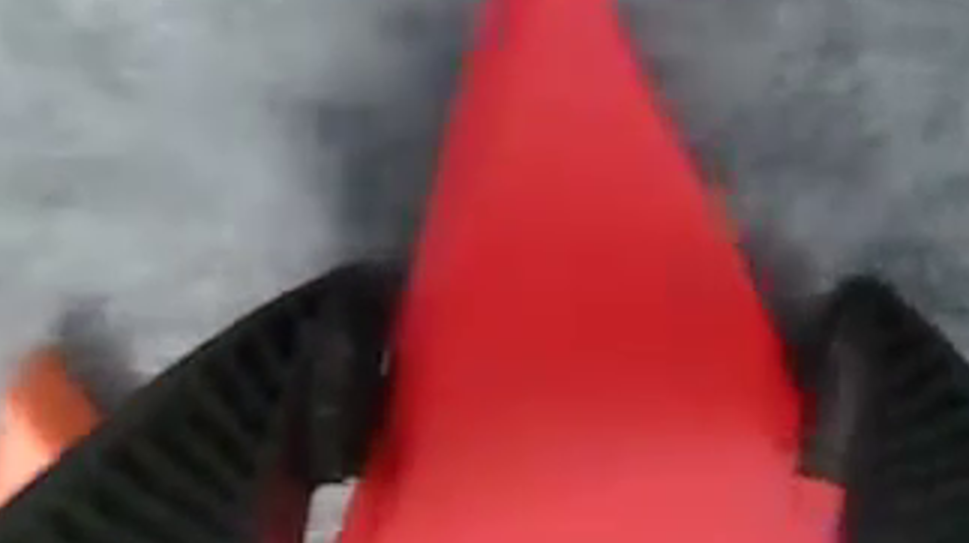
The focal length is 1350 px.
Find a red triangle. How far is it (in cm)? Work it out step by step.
Location: (583, 526)
Edge pixels: (397, 359), (793, 469)
Span in pixels = √((793 − 397)² + (469 − 359)²) = 411 px
True span ≈ 3.4 cm
Depth = focal length × true span / span in pixels = 1350 × 3.4 / 411 = 11.2 cm
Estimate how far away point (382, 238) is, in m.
0.112
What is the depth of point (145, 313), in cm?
11.6
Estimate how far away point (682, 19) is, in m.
0.104
